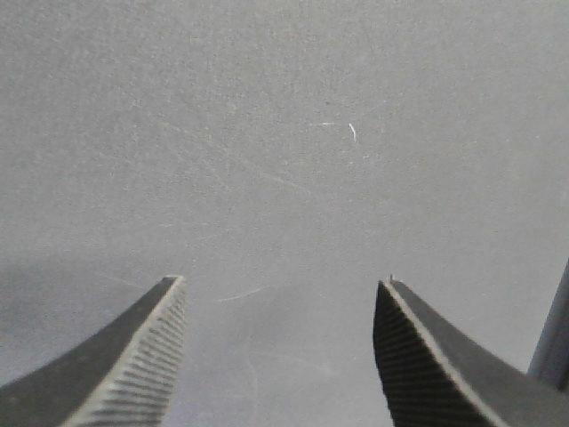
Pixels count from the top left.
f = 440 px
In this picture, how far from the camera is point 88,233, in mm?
Around 158 mm.

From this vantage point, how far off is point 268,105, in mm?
Around 160 mm.

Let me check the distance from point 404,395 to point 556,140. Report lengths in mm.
Around 213 mm.

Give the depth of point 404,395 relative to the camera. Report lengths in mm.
Around 97 mm.

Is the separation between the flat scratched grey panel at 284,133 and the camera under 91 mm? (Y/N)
N.

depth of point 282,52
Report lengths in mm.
Around 153 mm.

